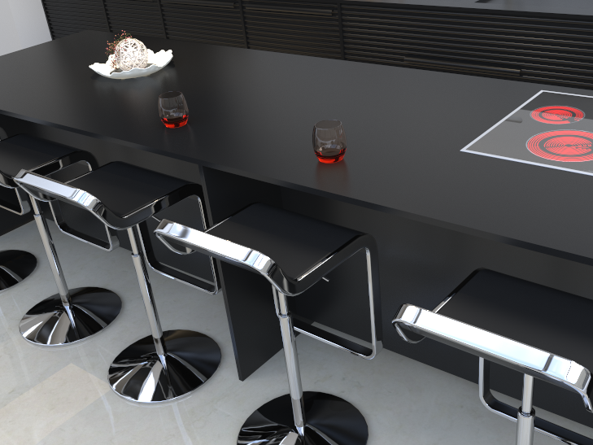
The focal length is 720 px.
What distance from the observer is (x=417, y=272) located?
2.24 metres

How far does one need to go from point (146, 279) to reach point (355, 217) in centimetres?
76

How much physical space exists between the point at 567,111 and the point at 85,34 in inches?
103

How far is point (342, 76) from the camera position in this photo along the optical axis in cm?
276

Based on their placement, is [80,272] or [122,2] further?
[122,2]

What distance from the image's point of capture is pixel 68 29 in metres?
5.77

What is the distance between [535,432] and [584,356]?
0.92m

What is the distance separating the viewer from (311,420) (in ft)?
7.41

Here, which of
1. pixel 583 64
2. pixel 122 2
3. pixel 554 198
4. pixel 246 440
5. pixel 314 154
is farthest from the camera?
pixel 122 2

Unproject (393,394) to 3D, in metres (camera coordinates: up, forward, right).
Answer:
(-0.58, 2.41, 0.33)

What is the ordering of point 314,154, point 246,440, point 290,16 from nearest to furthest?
point 314,154 < point 246,440 < point 290,16

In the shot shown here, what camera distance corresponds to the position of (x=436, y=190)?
182 centimetres

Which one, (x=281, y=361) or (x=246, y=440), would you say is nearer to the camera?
(x=246, y=440)

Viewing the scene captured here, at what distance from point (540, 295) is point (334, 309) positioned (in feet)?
3.59

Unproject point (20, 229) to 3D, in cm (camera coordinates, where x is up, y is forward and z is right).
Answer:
(-4, 385, -145)

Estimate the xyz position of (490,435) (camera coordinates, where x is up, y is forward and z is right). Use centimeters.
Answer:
(-66, 220, 60)

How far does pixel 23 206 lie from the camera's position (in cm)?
328

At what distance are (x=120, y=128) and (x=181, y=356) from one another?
0.84m

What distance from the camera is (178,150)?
2.25m

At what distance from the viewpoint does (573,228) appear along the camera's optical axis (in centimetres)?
158

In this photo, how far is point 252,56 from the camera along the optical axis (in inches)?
123

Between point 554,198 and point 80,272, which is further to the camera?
point 80,272

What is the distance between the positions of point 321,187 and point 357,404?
2.83 ft
